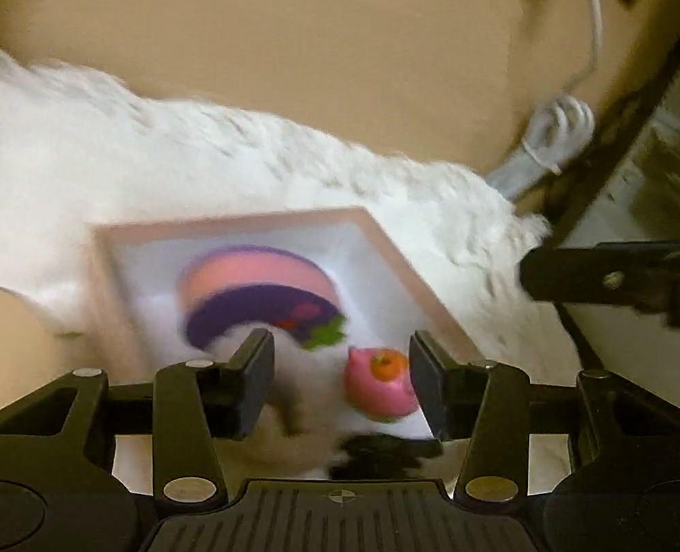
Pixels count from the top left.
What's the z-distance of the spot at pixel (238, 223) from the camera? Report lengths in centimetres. 30.4
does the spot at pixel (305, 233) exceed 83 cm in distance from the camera no
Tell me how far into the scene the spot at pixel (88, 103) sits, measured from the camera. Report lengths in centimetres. 28.3
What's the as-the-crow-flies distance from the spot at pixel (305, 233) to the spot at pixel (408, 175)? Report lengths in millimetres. 110
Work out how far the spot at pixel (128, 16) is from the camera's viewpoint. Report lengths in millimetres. 283
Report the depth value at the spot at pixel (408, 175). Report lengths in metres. 0.394
